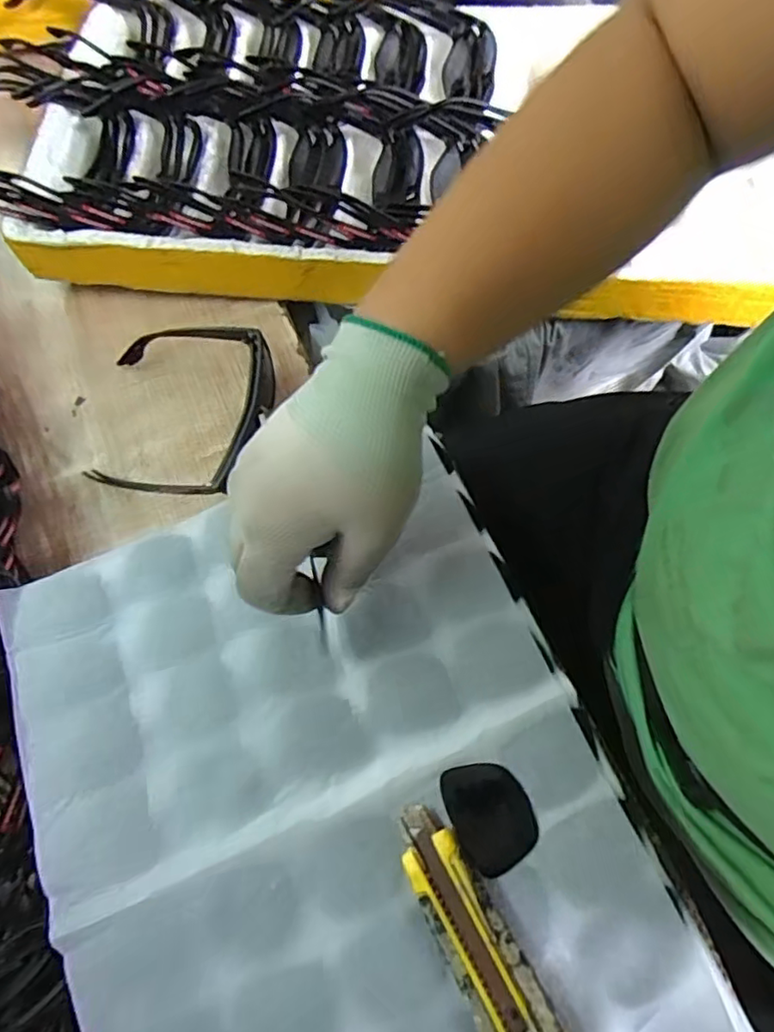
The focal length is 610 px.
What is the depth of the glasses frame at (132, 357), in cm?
50.7
